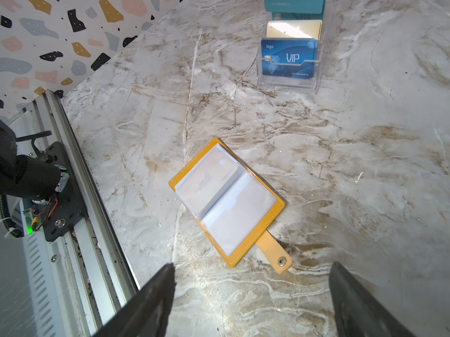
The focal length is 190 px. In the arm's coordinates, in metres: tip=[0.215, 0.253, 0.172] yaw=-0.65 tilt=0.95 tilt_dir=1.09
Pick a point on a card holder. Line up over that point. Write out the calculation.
Card holder: at (240, 217)
Going straight down, the gripper lands at: (277, 269)
Error right in the picture ≈ -0.048 m
Error up in the picture ≈ 0.058 m
Picture right, in the arm's axes = (cos(yaw), sin(yaw)) = (cos(-0.65), sin(-0.65)) = (0.796, -0.605)
Picture up, in the arm's axes = (-sin(yaw), cos(yaw)) = (0.605, 0.796)
Move = error right · picture right + error up · picture up = -0.048 · (0.796, -0.605) + 0.058 · (0.605, 0.796) = (-0.003, 0.075) m
New position = tip + move = (0.215, 0.253) + (-0.003, 0.075) = (0.212, 0.328) m
Distance to move = √((-0.003)² + 0.075²) = 0.075 m
Already lined up (within 0.02 m)? 0.075 ≥ 0.02, so no
